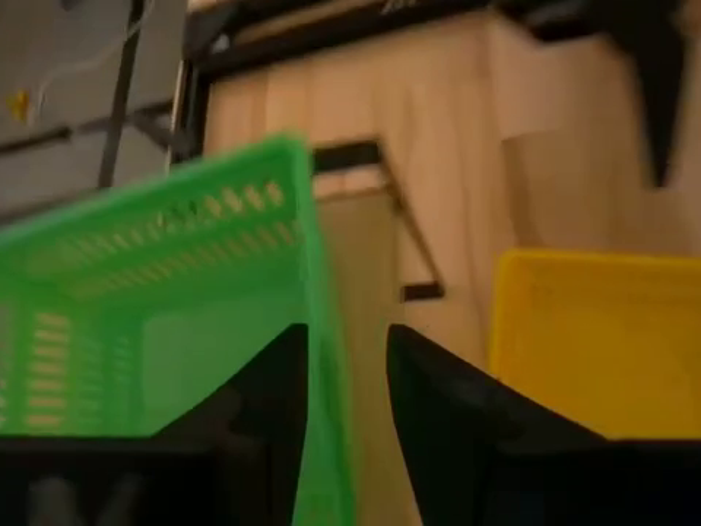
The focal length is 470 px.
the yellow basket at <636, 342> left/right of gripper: right
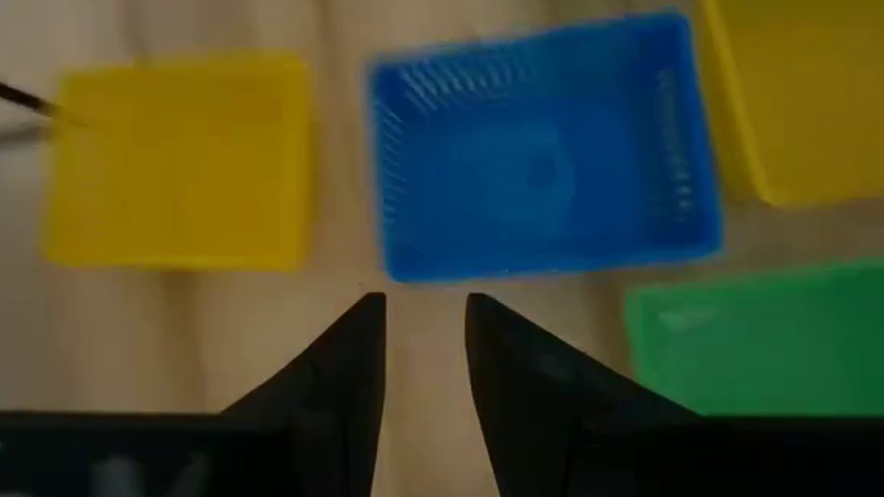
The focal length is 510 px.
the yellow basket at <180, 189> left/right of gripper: left
